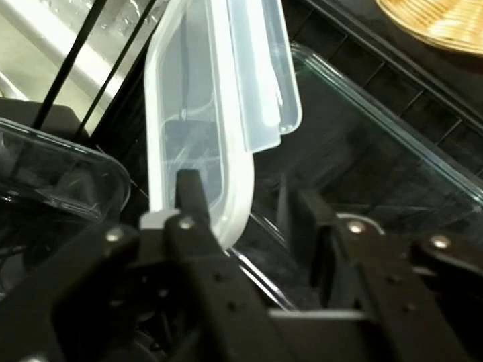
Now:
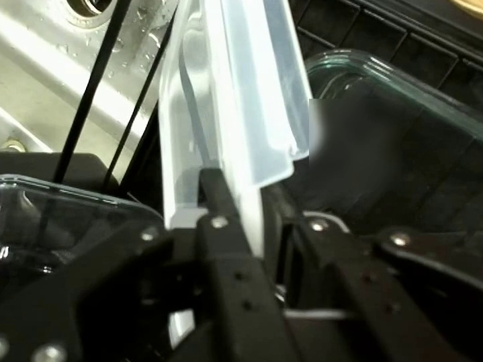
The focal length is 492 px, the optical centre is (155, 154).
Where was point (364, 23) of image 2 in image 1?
[315, 21]
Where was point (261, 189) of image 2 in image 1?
moved
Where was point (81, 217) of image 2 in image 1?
[54, 161]
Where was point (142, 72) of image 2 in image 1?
[120, 35]
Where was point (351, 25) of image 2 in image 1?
[304, 22]
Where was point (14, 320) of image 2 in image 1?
on the gripper
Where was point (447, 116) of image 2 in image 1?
[362, 108]
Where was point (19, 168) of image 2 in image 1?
[2, 112]
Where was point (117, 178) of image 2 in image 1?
[88, 131]
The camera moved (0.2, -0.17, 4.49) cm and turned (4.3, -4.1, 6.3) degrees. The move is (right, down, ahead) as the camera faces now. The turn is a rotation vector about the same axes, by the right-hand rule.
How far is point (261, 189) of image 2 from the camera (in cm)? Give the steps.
Match in image 1: it moved, so can't triangulate
Estimated depth ≈ 15.9 cm
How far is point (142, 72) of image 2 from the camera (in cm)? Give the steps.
Match in image 1: (120, 35)
Lens distortion: small
Without the rotation = (120, 35) rotated by (-4.3, 4.1, -6.3) degrees = (145, 76)
Parallax in y = 76 - 72 = 4 px, too small to triangulate
Estimated depth ≈ 56.7 cm
